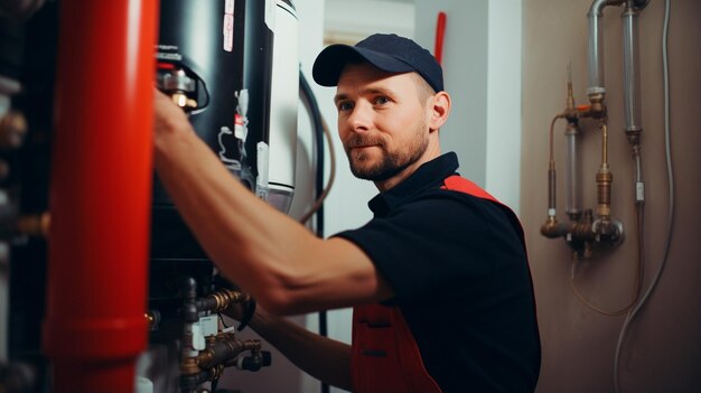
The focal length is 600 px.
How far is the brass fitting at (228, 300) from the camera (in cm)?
105.2
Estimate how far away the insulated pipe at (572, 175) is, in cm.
158.4
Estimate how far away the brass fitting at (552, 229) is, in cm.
159.9
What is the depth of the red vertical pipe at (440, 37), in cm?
211.3
